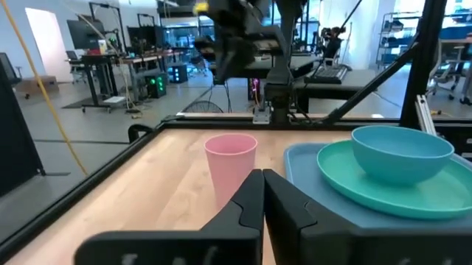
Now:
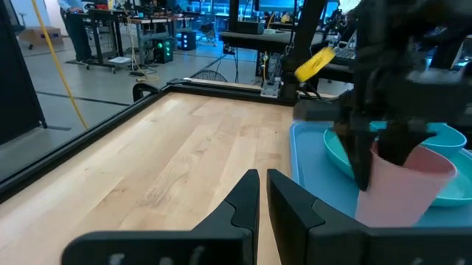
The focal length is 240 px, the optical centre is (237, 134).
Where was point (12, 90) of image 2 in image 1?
[9, 141]
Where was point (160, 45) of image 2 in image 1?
[153, 81]
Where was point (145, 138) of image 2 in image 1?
[143, 179]
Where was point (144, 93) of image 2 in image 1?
[139, 133]
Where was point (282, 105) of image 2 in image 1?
[274, 130]
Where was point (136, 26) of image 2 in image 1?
[128, 65]
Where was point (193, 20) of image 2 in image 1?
[183, 54]
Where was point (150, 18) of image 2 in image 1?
[141, 57]
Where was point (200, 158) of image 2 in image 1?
[198, 195]
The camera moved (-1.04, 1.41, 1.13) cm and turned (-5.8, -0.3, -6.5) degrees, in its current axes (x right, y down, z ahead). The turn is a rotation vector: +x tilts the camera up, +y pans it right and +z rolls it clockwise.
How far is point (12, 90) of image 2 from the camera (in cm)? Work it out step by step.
In image 1: (9, 141)
Lens distortion: small
With the camera's turn undone = (9, 141) rotated by (5.8, 0.3, 6.5) degrees = (12, 91)
Shift in y = 91 - 90 = 1 px, too small to triangulate
Depth by eye ≈ 191.2 cm
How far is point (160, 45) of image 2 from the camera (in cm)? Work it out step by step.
In image 1: (153, 81)
Lens distortion: small
With the camera's turn undone = (153, 81) rotated by (5.8, 0.3, 6.5) degrees = (160, 46)
Shift in y = 46 - 45 = 1 px, too small to triangulate
Depth by eye ≈ 420.3 cm
